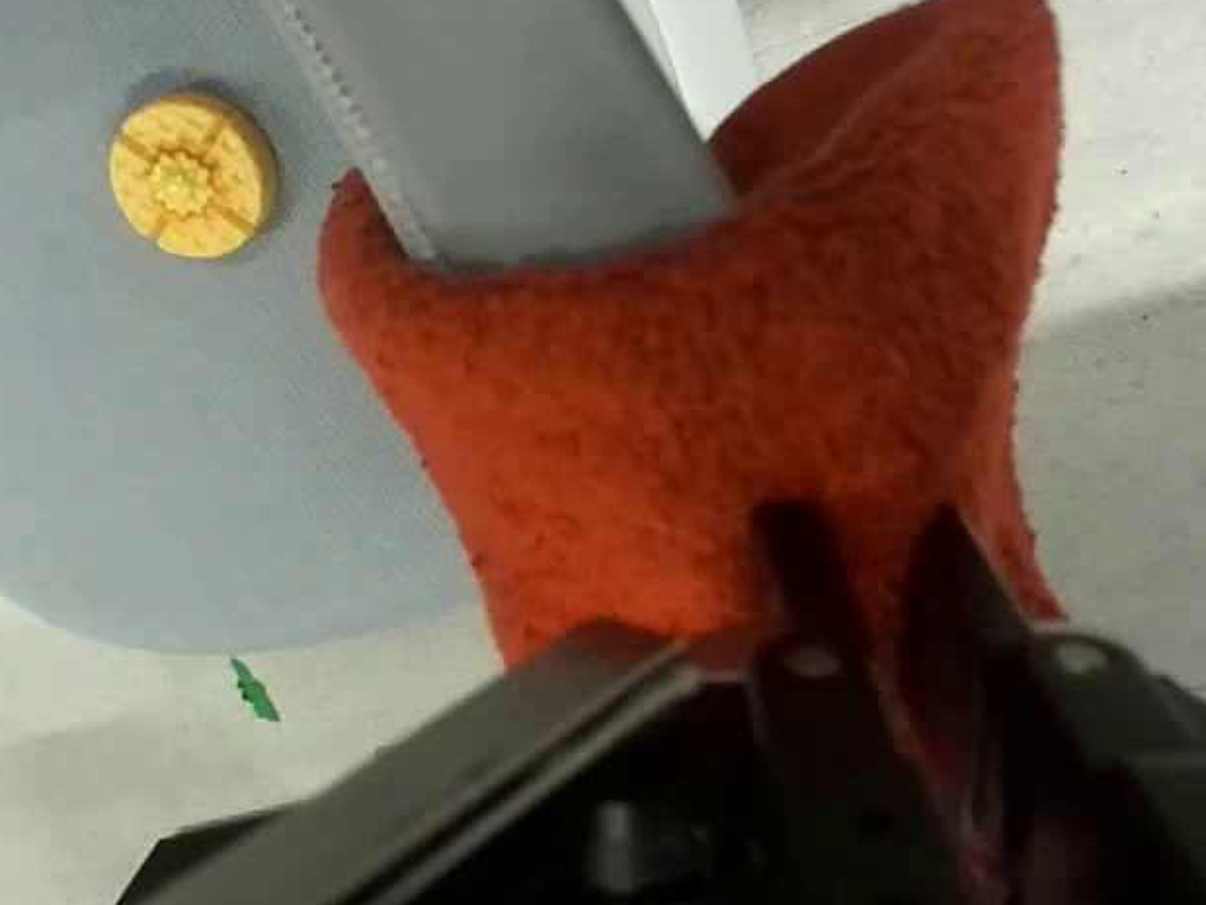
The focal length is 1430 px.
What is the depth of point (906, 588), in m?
0.151
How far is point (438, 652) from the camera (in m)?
1.358
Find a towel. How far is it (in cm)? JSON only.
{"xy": [687, 396], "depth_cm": 14.7}
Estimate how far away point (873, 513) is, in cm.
14.8
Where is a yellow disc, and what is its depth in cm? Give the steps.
Pixel: (192, 174)
Endpoints: (110, 175), (278, 175)
Size in pixels = 278 - 110 = 168 px
Actual size ≈ 7.8 cm
Depth = focal length · actual size / size in pixels = 1430 · 7.8 / 168 = 66.4 cm
